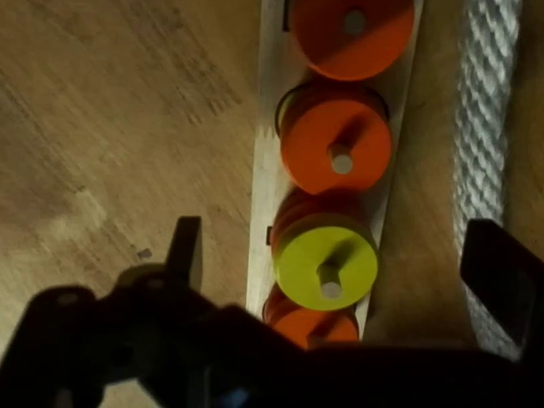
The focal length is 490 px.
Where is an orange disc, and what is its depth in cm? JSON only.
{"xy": [351, 15], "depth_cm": 14.3}
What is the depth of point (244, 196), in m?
0.204
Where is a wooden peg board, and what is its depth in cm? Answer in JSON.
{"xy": [283, 69], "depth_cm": 17.1}
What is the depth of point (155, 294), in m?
0.110
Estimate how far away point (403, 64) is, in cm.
16.9
